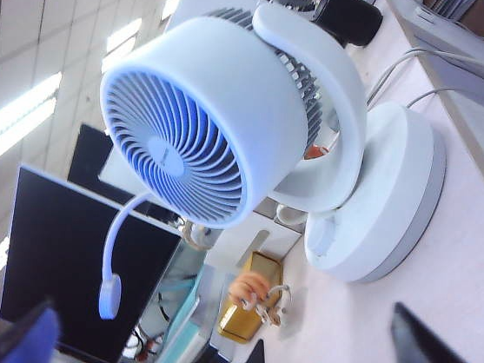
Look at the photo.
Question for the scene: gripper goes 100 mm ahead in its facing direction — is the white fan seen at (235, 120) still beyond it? Yep
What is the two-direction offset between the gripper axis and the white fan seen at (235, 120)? 14 mm to the left and 63 mm down
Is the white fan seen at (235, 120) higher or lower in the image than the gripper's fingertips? Higher
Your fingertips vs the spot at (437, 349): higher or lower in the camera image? Higher
